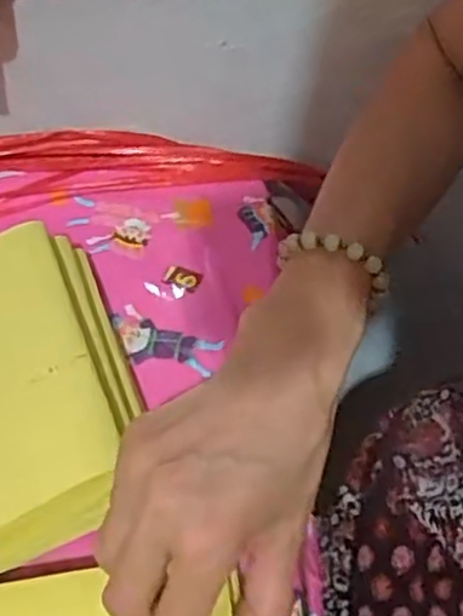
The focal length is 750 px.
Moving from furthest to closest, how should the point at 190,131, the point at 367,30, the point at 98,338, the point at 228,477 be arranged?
the point at 190,131
the point at 367,30
the point at 98,338
the point at 228,477

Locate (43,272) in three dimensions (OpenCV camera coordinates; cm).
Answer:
(-10.0, -2.0, 40.5)

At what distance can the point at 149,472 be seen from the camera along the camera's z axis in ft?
0.967

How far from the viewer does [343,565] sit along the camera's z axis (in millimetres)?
498

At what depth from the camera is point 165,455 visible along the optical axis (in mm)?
298

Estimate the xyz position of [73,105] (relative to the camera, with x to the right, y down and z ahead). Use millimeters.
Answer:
(-110, -142, 516)

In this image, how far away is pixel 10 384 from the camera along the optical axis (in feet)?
1.242

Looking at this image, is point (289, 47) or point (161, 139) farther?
point (161, 139)

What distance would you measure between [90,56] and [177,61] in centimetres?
5.7

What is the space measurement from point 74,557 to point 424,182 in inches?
10.22

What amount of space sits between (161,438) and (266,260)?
0.201 meters

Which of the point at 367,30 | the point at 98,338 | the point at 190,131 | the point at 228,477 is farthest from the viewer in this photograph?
the point at 190,131

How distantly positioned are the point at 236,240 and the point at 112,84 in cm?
13.7

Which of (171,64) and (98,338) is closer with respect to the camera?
(98,338)

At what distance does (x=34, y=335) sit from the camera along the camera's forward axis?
15.20 inches

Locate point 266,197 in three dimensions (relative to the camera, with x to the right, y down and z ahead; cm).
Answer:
(2.4, -7.6, 50.8)

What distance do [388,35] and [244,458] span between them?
30.4 cm

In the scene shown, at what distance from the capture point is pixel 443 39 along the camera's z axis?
0.366 meters

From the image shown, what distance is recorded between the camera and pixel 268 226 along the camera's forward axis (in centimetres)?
49.3

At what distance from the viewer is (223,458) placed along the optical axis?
0.970ft

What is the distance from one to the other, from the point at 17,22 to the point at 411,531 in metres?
0.387

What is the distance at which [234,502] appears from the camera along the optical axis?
29.0 centimetres

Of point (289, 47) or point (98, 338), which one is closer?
point (98, 338)
